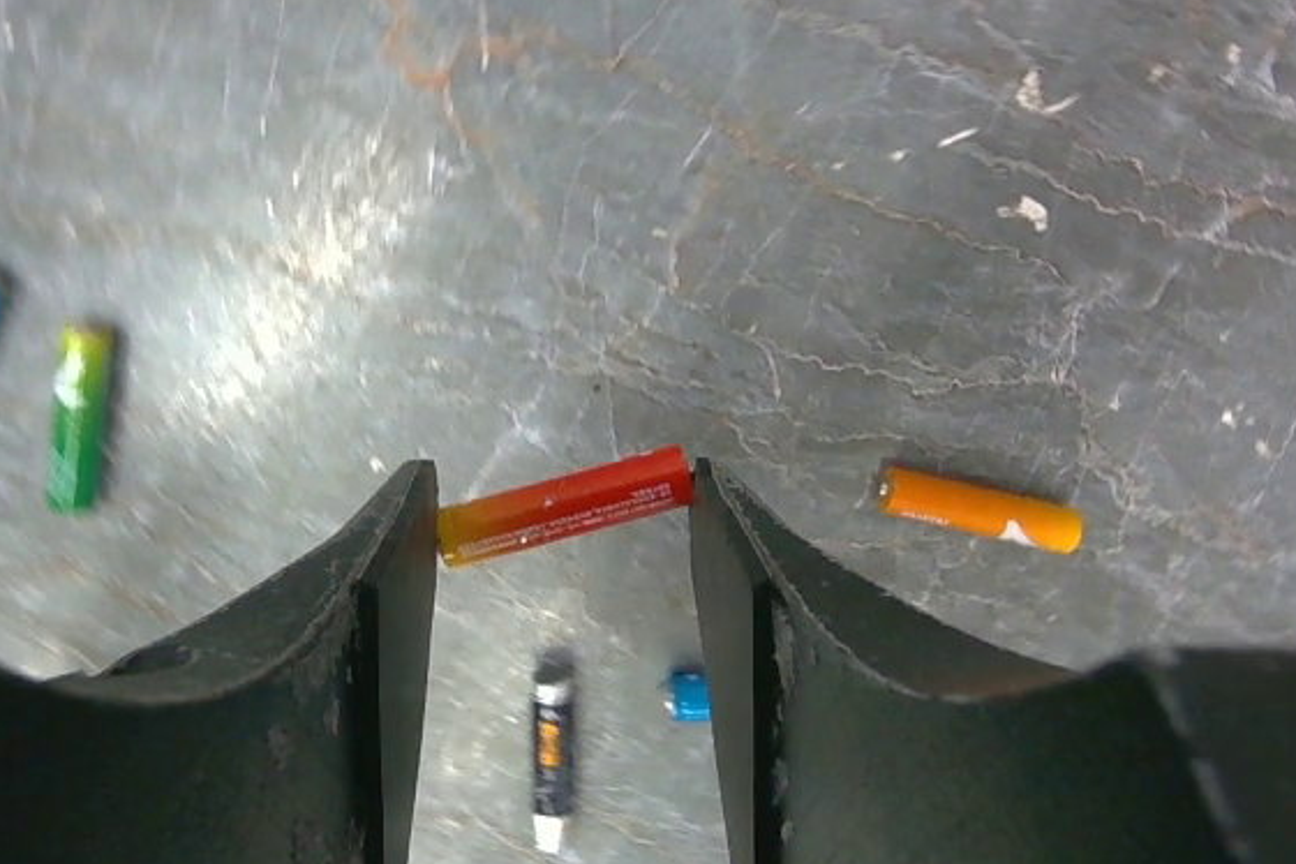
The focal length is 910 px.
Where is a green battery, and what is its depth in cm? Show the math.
Location: (82, 382)
Edges: (69, 512), (87, 326)
Span in the image = √((87 − 69)² + (512 − 326)²) = 187 px
Actual span ≈ 4.3 cm
Depth = focal length × actual span / span in the image = 910 × 4.3 / 187 = 20.9 cm
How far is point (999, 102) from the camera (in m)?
0.192
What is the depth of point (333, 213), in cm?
20.1
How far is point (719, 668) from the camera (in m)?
0.121
